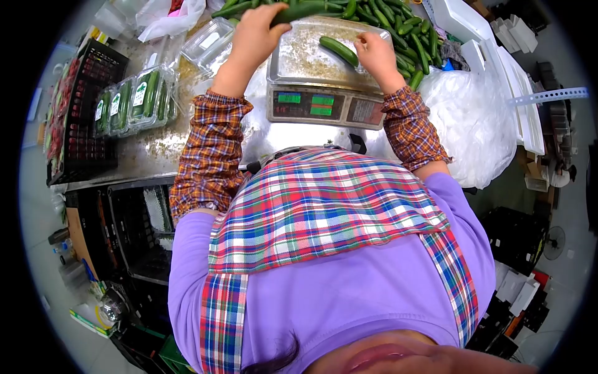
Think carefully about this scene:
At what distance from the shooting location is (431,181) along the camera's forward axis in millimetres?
260

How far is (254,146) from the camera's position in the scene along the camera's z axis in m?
0.50

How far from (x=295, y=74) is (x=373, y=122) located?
250 mm

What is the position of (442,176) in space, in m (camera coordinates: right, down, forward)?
(0.222, -0.022, 0.264)

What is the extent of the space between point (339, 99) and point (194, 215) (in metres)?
0.41

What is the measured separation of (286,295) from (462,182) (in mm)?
519

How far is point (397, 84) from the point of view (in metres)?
0.29

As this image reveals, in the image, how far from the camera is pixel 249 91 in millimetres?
475

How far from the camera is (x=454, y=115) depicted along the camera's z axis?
0.40 meters

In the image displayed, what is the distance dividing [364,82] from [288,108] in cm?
20.5

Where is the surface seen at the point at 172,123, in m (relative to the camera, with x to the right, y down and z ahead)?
(-0.420, -0.200, 0.448)

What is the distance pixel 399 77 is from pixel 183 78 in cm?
60.0

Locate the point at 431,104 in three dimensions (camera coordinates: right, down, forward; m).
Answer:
(0.336, -0.235, 0.412)

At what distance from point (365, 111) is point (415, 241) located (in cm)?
40.5

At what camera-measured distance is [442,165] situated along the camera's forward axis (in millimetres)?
297

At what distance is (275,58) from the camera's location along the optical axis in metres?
0.37

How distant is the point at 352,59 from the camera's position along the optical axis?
38.0cm

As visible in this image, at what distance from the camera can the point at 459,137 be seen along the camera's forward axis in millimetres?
381
